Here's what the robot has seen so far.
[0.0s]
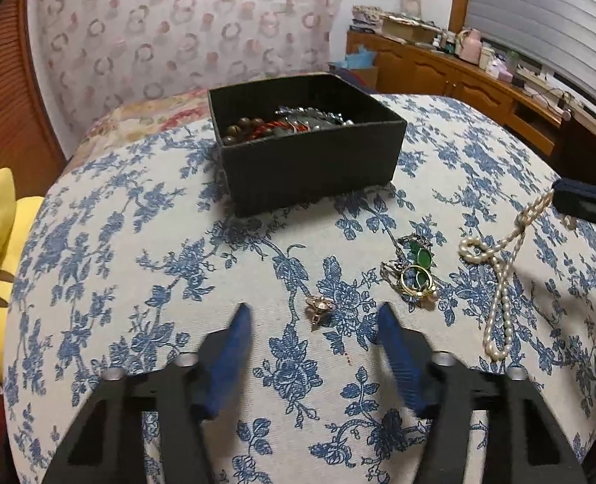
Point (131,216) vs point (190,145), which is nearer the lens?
Checking point (131,216) against point (190,145), the one with less depth is point (131,216).
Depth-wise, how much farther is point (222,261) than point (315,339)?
The additional distance from the camera to point (222,261), beyond point (315,339), is 0.030 m.
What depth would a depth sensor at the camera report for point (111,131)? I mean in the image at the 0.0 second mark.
The depth of point (111,131) is 0.858 m.
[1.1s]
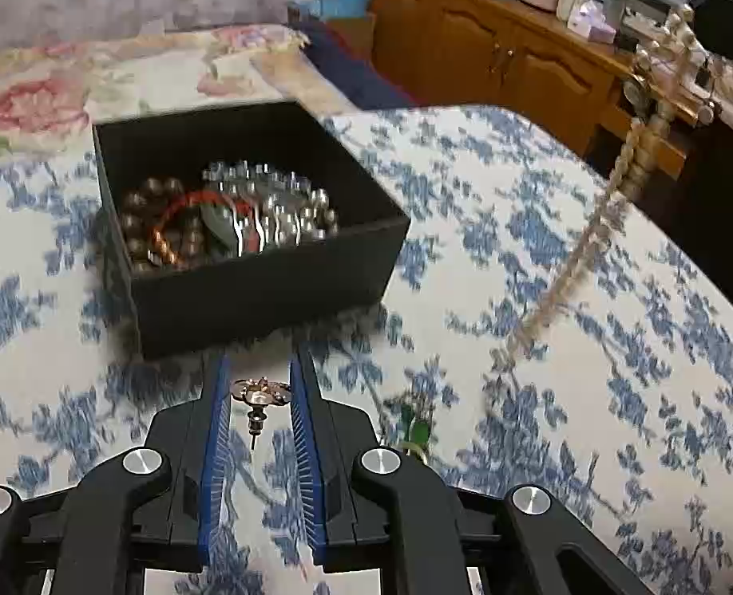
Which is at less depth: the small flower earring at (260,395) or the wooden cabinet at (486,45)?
Of the two, the small flower earring at (260,395) and the wooden cabinet at (486,45), the one nearest the camera is the small flower earring.
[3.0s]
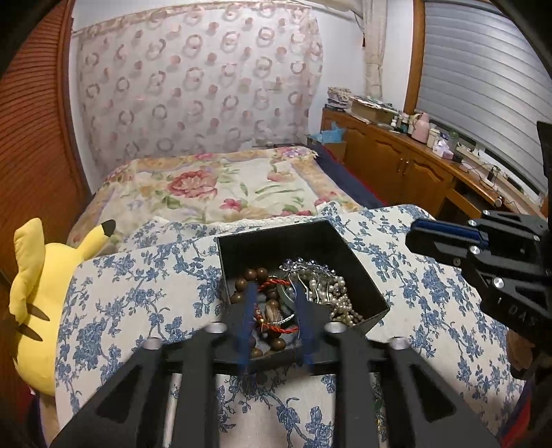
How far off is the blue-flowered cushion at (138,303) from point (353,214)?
Measured in 3D, the distance from point (353,214) to the blue-flowered cushion at (138,303) is 0.351 m.
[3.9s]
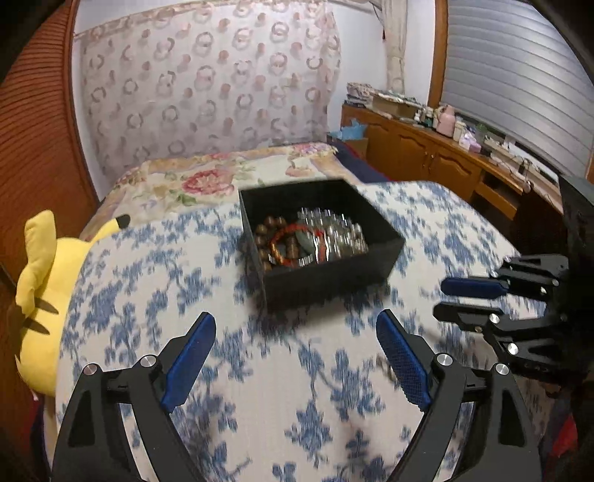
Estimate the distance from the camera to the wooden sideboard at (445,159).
From the lens, the wooden sideboard at (445,159) is about 1.125 m away.
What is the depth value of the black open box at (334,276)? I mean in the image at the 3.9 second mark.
The camera sees the black open box at (334,276) at a depth of 0.181 m.
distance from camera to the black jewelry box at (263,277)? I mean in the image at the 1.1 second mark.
The camera is separated from the black jewelry box at (263,277) by 0.197 m.
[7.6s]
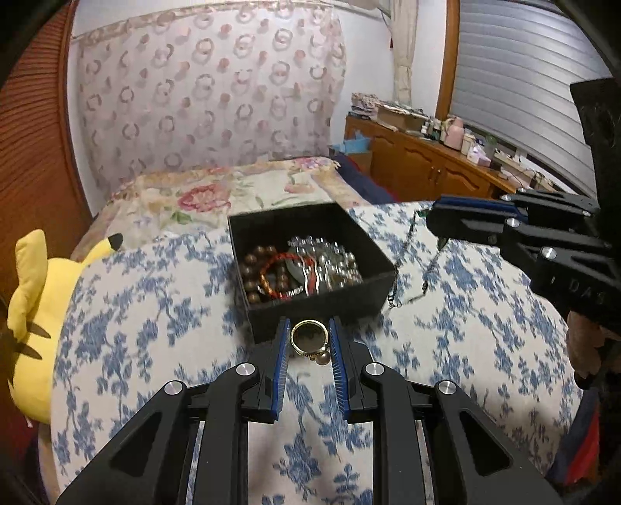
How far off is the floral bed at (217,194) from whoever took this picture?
From the look of it, the floral bed at (217,194) is 0.999 m from the camera.
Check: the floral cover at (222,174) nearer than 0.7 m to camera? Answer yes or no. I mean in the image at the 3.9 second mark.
no
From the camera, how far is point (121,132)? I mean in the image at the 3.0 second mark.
The z-distance from the camera to point (121,132) is 1.368 m.
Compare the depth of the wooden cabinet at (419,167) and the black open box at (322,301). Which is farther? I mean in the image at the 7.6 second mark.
Of the wooden cabinet at (419,167) and the black open box at (322,301), the more distant from the viewpoint is the wooden cabinet.
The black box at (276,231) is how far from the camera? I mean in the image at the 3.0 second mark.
The depth of the black box at (276,231) is 0.226 m.
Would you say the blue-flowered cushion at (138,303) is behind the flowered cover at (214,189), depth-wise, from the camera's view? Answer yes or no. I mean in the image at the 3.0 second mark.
no
